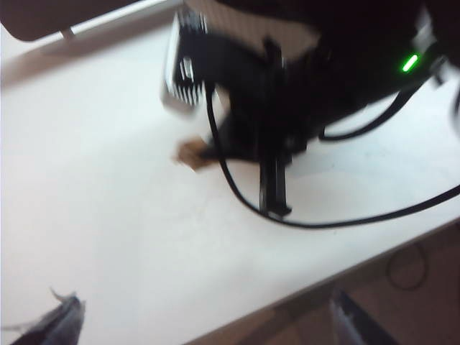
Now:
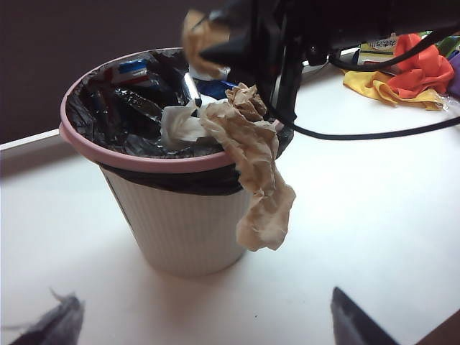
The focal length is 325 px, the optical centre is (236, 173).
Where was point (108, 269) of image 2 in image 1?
[195, 126]
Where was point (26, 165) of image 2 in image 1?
[116, 40]
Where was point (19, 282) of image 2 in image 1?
[123, 134]
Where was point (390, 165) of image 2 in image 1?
out of view
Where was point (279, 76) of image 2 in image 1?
moved
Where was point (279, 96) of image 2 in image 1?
moved
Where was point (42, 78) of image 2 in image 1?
out of view
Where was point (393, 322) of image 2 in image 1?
out of view
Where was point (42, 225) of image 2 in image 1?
[136, 90]
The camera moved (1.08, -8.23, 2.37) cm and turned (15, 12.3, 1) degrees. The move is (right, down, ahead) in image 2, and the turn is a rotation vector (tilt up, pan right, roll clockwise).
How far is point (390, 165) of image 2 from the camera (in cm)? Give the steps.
In image 1: out of view, so can't triangulate
Estimated depth ≈ 68.1 cm
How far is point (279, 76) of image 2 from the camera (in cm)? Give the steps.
In image 1: it moved, so can't triangulate
Estimated depth ≈ 24.8 cm
